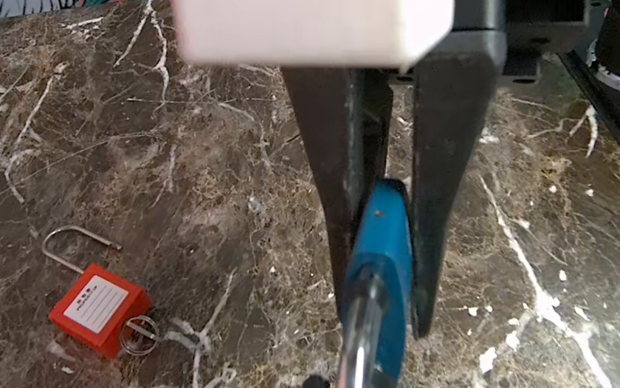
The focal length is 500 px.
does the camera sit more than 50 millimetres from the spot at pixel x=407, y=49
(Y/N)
Y

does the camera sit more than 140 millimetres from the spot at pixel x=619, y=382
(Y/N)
Y

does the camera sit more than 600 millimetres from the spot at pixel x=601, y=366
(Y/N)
N

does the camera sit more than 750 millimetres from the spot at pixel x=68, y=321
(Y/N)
N

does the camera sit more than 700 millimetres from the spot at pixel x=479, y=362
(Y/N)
N

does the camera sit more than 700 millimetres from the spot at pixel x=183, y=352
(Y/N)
N

